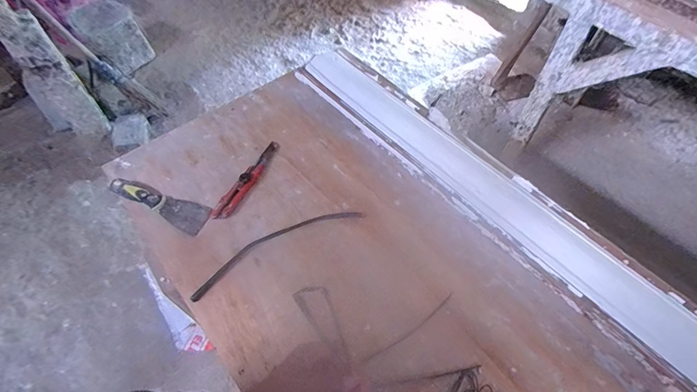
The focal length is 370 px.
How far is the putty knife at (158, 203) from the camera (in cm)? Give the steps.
Edges: (109, 187), (206, 223)
Actual size across the view ≈ 18.4 cm
Apparent size = √((206 − 109)² + (223 − 187)²) = 103 px
Distance = focal length × actual size / apparent size = 370 × 18.4 / 103 = 66.1 cm
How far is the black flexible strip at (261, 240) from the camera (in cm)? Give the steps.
Edges: (190, 299), (360, 212)
Actual size across the view ≈ 32.5 cm
Apparent size = √((360 − 190)² + (299 − 212)²) = 191 px
Distance = focal length × actual size / apparent size = 370 × 32.5 / 191 = 63.0 cm
